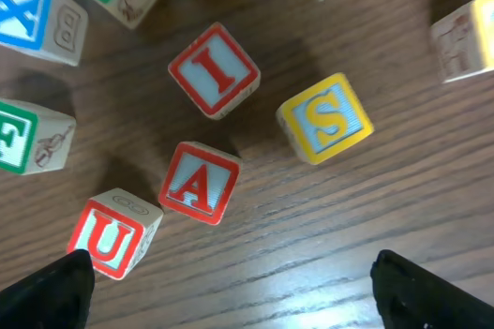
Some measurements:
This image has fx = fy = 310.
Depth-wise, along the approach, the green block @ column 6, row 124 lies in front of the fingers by 6 cm.
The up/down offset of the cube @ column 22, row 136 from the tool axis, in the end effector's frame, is 2 cm up.
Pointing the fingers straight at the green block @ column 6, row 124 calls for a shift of 10 cm left and 3 cm up.
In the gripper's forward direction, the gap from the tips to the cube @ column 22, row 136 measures 6 cm.
